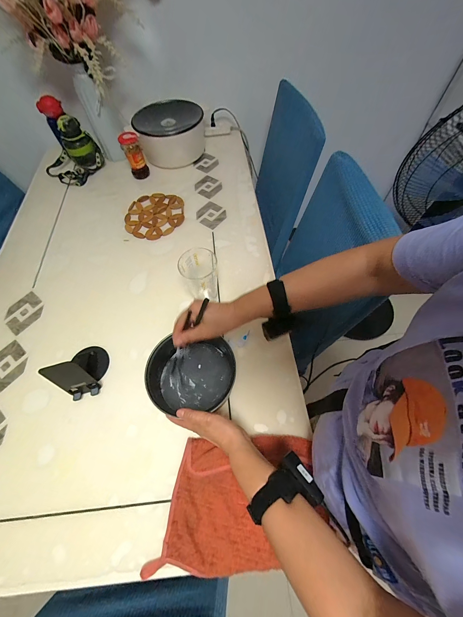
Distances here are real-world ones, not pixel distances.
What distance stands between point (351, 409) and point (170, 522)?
0.36m

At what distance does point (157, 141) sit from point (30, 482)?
3.495 feet

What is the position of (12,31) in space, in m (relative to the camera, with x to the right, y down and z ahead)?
(-0.670, -0.845, 0.745)

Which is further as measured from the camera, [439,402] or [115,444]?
[115,444]

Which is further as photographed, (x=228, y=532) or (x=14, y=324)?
(x=14, y=324)

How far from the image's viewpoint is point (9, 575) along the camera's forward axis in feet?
1.31

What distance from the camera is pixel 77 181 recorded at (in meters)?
0.96

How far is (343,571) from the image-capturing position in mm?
236

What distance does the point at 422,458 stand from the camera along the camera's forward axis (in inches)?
7.86

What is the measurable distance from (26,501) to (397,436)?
24.80 inches

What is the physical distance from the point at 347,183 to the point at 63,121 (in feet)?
3.43

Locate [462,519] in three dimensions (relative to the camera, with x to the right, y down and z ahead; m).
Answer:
(0.155, 0.142, 0.163)

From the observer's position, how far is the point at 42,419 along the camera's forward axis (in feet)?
1.72

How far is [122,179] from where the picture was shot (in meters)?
1.02

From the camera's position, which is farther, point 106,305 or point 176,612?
point 106,305

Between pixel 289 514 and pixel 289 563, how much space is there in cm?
4.0

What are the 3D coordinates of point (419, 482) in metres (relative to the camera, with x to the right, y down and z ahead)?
(0.150, 0.139, 0.194)

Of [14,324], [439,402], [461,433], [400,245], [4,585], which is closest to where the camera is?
[461,433]

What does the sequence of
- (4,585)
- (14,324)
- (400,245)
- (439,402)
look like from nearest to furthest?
(439,402)
(400,245)
(4,585)
(14,324)

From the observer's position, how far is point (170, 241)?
0.77m

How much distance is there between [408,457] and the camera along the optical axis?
209 mm

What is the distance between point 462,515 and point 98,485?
53.8 cm

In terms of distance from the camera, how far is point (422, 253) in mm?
271
